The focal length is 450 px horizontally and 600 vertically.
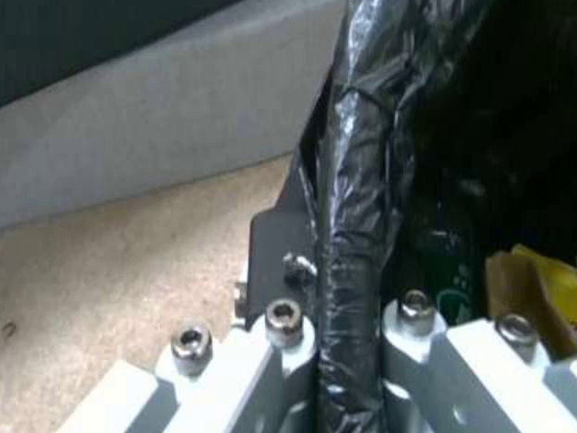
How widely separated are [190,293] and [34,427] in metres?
0.19

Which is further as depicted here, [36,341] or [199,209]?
[199,209]

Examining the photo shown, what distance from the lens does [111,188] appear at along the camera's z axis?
0.58 m

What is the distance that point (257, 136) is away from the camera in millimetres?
589

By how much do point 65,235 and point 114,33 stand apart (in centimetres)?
22.9

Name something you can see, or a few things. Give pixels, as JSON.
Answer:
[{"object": "green-labelled bottle", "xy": [449, 279]}, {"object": "yellow wrapper", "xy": [565, 290]}]

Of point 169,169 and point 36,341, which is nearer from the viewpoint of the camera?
point 36,341

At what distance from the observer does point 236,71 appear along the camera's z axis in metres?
0.53

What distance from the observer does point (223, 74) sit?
522mm

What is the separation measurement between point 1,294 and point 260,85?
37.0 cm

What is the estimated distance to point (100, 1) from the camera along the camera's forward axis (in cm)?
42.7

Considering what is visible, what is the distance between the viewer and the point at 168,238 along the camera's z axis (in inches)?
22.09

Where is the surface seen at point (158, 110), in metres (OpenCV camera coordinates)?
(-0.155, -0.095, 0.525)

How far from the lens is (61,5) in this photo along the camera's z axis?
0.41 m

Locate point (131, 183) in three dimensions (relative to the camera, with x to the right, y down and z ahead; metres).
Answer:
(-0.207, -0.033, 0.581)

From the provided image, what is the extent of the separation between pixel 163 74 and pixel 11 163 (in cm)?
20.7

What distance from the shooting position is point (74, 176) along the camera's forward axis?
551 mm

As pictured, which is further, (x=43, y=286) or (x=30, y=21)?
(x=43, y=286)
